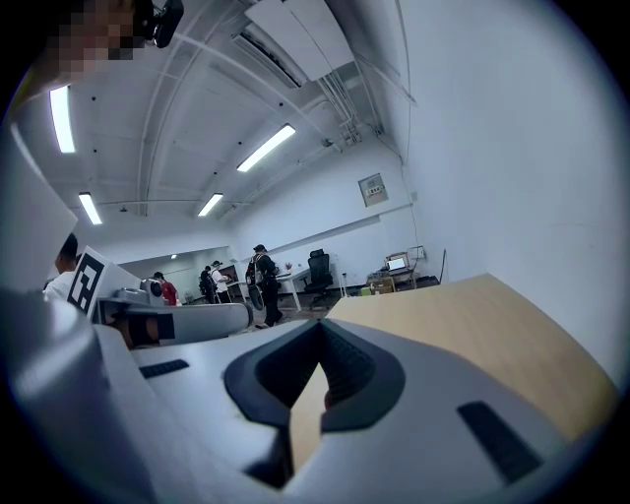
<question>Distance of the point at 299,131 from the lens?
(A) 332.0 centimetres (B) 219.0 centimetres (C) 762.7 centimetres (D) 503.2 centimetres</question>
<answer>(B) 219.0 centimetres</answer>
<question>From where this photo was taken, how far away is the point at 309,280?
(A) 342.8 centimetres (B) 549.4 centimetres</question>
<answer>(A) 342.8 centimetres</answer>
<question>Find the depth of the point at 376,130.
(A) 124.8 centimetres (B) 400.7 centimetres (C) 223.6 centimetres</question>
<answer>(C) 223.6 centimetres</answer>
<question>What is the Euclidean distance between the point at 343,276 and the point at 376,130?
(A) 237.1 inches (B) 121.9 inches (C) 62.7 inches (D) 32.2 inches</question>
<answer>(B) 121.9 inches</answer>
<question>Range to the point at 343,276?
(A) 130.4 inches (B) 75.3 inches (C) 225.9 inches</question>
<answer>(A) 130.4 inches</answer>
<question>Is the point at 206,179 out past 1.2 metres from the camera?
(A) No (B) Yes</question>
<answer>(B) Yes</answer>
